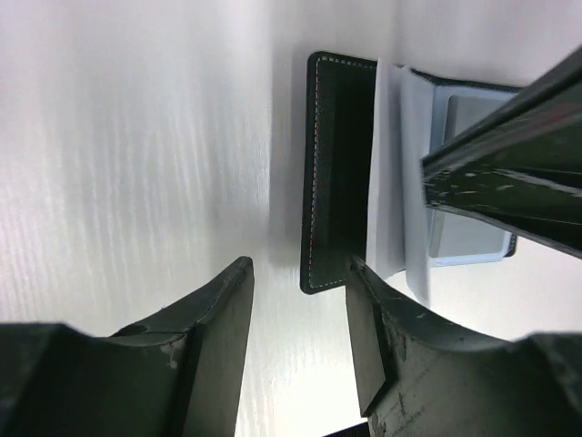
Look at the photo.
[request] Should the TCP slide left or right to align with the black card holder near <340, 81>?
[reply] Should be right.
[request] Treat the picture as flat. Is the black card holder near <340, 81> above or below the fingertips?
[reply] The black card holder near <340, 81> appears above the fingertips in the picture.
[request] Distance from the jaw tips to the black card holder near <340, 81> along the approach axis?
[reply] 62 mm from the fingertips.
